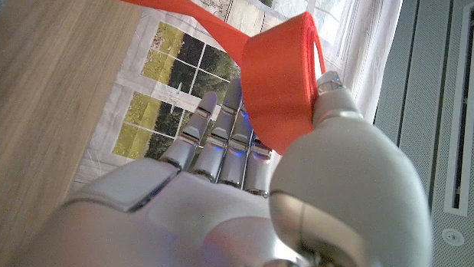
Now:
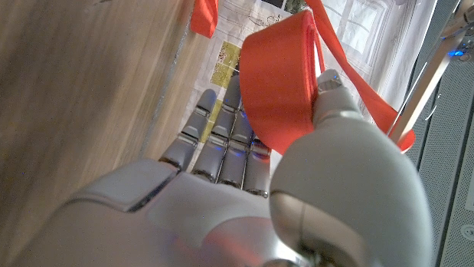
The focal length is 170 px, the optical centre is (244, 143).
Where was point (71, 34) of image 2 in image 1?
out of view
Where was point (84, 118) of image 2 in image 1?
out of view
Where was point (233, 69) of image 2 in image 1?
[174, 58]
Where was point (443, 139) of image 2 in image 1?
[416, 139]
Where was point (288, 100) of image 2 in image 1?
moved
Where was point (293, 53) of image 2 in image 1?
moved
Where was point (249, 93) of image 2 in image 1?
moved
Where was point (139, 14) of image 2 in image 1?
out of view
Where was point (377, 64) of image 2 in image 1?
[350, 58]
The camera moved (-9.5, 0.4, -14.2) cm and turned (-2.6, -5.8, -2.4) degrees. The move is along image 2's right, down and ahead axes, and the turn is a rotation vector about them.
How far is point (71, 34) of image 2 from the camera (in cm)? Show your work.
In image 1: out of view, so can't triangulate
Estimated depth ≈ 11.7 cm
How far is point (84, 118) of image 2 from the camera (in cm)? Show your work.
In image 1: out of view, so can't triangulate
Estimated depth ≈ 15.4 cm
